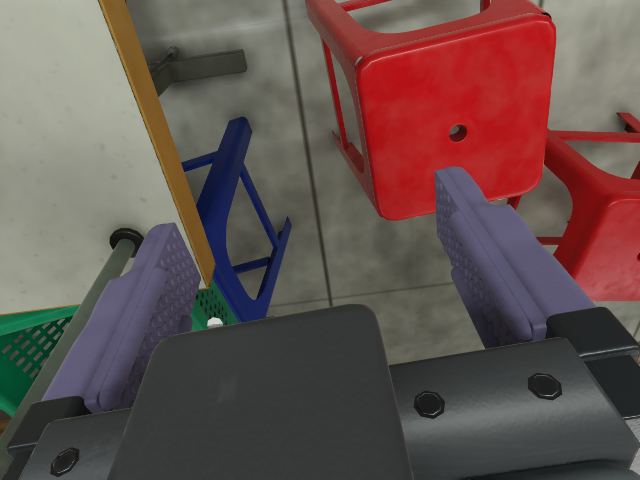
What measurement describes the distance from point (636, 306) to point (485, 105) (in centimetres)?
145.1

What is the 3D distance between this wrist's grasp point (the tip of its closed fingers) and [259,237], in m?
1.185

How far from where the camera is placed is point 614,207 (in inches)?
32.39

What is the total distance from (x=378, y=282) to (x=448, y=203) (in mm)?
1345

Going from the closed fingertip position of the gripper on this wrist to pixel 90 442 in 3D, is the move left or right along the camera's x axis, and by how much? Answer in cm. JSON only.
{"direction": "left", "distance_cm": 3.6}

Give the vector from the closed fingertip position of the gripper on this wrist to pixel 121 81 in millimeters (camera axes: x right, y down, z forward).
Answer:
(-152, -120, 170)

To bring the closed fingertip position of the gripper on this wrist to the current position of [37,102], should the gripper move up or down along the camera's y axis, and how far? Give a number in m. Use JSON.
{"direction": "up", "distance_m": 0.105}

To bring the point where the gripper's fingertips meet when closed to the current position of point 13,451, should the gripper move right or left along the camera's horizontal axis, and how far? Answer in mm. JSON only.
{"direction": "left", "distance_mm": 59}

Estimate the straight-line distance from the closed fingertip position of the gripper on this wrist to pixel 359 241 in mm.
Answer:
1205

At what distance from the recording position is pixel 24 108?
33.6 cm

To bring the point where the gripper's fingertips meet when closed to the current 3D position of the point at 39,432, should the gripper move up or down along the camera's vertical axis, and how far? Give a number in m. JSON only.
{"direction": "down", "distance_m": 0.044}

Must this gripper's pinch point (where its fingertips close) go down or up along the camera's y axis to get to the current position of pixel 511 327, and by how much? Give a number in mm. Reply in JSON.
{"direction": "down", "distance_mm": 24}

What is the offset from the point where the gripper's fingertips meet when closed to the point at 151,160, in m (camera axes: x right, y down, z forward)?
(-0.144, -0.065, 0.208)

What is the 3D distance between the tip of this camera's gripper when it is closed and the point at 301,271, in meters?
1.264

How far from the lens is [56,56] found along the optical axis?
31.5 cm

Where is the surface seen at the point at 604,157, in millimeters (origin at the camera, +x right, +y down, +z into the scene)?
(837, -243, 1226)

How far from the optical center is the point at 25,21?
301 millimetres

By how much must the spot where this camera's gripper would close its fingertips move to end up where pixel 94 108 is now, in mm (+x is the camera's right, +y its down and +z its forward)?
(-179, -102, 180)

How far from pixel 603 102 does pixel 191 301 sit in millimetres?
1334

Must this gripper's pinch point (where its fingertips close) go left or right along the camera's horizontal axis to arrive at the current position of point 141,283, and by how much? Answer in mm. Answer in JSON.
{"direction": "left", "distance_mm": 50}
